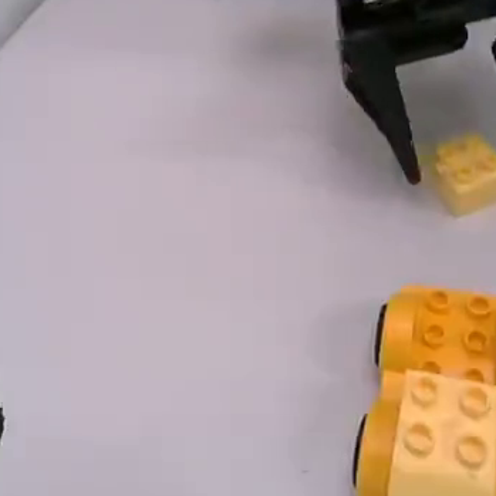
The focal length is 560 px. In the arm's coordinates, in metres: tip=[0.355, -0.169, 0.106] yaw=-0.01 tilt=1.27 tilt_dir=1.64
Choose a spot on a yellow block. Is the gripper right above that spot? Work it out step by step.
Yellow block: pixel (472, 178)
Where the gripper would land: below the picture
Error right in the picture ≈ 0.075 m
Error up in the picture ≈ 0.159 m
Picture right, in the arm's axes = (cos(yaw), sin(yaw)) = (cos(-0.01), sin(-0.01)) = (1.000, -0.010)
Picture up, in the arm's axes = (-sin(yaw), cos(yaw)) = (0.010, 1.000)
Move = error right · picture right + error up · picture up = 0.075 · (1.000, -0.010) + 0.159 · (0.010, 1.000) = (0.077, 0.158) m
Target = tip + move = (0.355, -0.169) + (0.077, 0.158) = (0.432, -0.011) m
Distance to move = √(0.077² + 0.158²) = 0.176 m
Lined up (within 0.02 m)? 0.176 ≥ 0.02, so no
